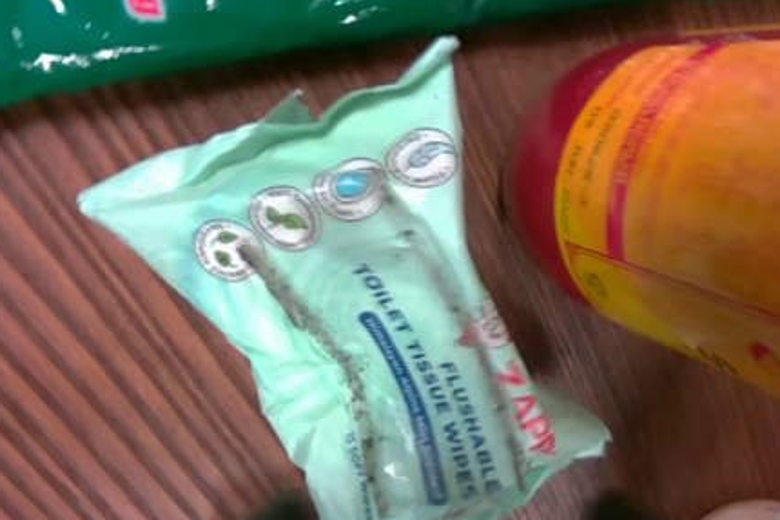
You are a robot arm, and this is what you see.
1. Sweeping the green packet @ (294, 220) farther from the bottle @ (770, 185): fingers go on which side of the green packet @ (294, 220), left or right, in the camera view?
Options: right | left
right
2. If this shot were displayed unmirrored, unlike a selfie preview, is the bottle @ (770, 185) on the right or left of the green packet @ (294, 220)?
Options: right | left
right
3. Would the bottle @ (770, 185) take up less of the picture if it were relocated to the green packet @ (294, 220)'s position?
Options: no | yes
yes
